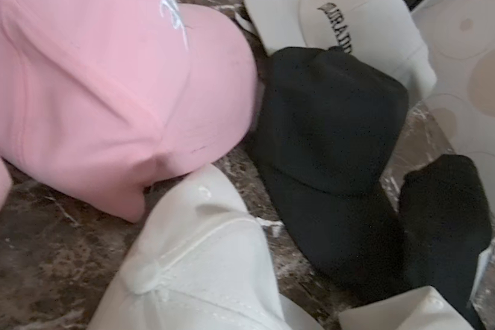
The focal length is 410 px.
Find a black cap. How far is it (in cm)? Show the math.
Position in the image: (334, 109)
Edges: (325, 275), (330, 49)
Size in the image = sqrt((330 - 325)^2 + (275 - 49)^2) = 226 px
Physical size ≈ 18.5 cm
Depth = focal length * physical size / size in the image = 410 * 18.5 / 226 = 33.6 cm
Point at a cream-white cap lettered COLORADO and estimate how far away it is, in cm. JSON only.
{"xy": [358, 17], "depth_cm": 45.2}
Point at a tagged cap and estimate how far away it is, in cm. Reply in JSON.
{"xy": [105, 79], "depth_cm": 21.7}
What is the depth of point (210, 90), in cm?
32.0
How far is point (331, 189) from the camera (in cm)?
36.0
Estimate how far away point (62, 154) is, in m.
0.229
